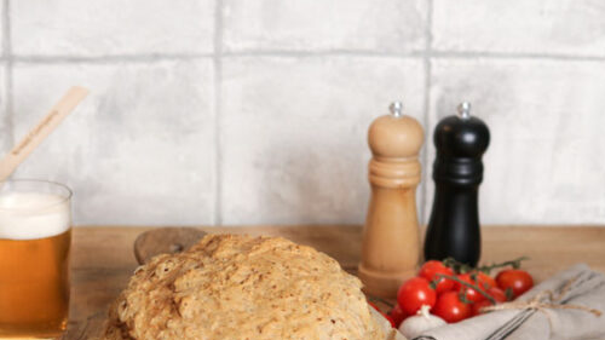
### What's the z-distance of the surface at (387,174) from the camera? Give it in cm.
Approximately 141.4 cm

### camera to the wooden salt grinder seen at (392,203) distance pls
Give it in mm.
Approximately 1425 mm

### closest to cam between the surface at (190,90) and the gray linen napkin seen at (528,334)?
The gray linen napkin seen at (528,334)

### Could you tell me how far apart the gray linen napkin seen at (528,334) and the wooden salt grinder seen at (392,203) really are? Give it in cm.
Approximately 21.0 cm

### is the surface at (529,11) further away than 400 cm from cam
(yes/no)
No

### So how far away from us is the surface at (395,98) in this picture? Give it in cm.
Approximately 165.7 cm

